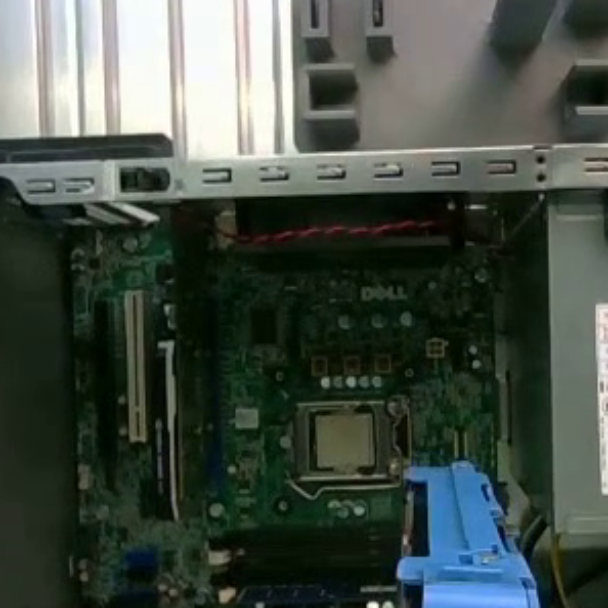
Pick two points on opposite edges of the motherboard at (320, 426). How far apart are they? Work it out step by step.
Actual span ≈ 24.2 cm
Opposite edges: (78, 432), (497, 423)
Span in pixels = √((497 - 78)² + (432 - 423)²) = 419 px
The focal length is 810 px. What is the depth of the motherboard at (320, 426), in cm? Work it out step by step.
Distance = focal length × actual span / span in pixels = 810 × 24.2 / 419 = 46.8 cm
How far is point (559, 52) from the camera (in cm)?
47.7
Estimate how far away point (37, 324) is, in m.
0.417
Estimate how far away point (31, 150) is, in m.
0.347
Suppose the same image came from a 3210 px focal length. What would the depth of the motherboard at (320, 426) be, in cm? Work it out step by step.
Distance = focal length × actual span / span in pixels = 3210 × 24.2 / 419 = 185.4 cm
